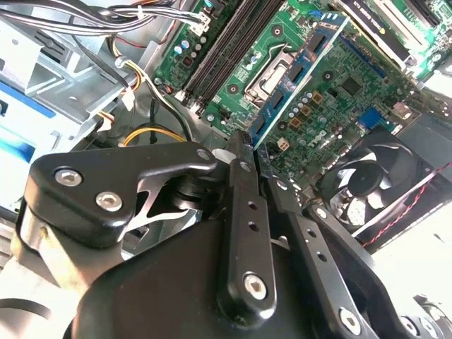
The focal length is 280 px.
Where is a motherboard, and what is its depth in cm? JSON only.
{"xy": [366, 67], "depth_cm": 30.4}
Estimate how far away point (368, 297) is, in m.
0.090
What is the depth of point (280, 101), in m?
0.153
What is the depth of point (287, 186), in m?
0.125
